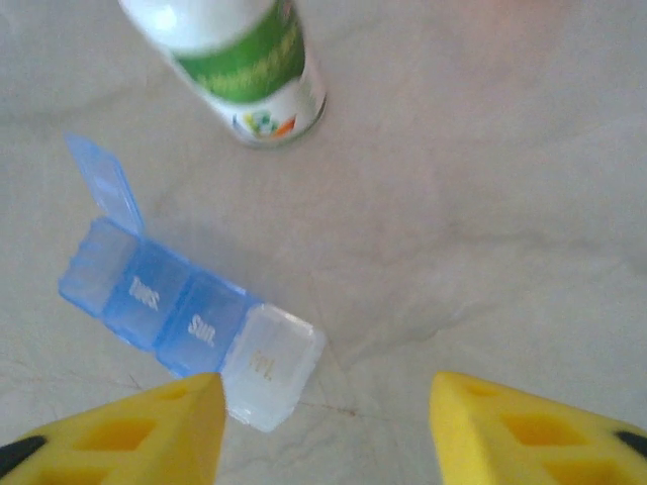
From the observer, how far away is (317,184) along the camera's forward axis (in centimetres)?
17.7

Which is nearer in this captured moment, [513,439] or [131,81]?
[513,439]

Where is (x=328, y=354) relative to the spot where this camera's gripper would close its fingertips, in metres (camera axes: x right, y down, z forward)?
(0.002, 0.010, 0.068)

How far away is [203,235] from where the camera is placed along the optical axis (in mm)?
184

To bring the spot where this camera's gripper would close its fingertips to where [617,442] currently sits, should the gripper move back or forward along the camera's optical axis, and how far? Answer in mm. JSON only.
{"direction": "back", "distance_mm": 33}

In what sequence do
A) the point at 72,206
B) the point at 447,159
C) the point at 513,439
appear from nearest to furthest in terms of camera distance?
the point at 513,439 < the point at 447,159 < the point at 72,206

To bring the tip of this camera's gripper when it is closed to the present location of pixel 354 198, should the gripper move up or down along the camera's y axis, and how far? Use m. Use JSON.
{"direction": "up", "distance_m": 0.055}

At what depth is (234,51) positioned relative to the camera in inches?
4.73

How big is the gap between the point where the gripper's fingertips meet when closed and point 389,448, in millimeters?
74

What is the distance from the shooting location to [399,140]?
0.173 m

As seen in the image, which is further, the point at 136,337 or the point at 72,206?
the point at 72,206

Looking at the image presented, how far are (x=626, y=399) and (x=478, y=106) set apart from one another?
0.403ft

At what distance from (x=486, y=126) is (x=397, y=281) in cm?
7.5

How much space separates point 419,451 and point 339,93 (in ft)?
0.506

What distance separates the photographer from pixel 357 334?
0.524 ft

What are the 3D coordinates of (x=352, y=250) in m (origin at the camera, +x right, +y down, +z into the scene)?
(0.014, 0.003, 0.167)

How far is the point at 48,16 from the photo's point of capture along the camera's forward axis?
0.784 feet

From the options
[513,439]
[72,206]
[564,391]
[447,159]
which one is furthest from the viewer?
[72,206]

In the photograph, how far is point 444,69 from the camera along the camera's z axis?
0.576ft

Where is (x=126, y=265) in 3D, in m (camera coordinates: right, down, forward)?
(-0.080, 0.009, 0.165)

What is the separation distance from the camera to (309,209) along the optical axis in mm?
175

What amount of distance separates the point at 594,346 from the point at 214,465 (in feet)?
0.438

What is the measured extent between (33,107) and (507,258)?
26.2cm

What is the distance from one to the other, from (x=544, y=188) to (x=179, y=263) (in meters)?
0.149

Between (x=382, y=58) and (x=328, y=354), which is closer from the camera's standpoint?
(x=328, y=354)

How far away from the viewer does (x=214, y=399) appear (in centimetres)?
8.6

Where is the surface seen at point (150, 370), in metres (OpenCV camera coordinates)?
(-0.075, 0.056, 0.176)
